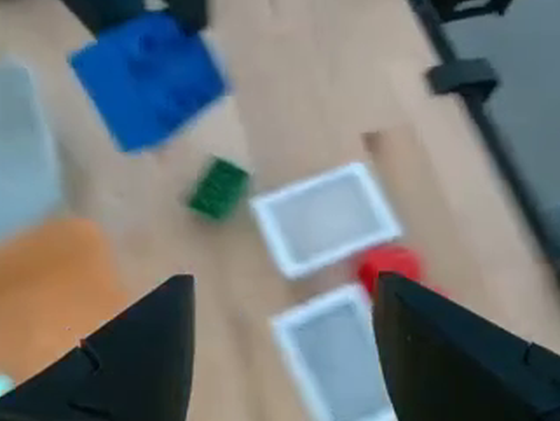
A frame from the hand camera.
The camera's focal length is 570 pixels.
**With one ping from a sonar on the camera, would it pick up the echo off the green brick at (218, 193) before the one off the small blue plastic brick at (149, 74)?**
no

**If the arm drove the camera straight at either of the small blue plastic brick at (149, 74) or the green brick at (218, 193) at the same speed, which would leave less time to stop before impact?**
the small blue plastic brick

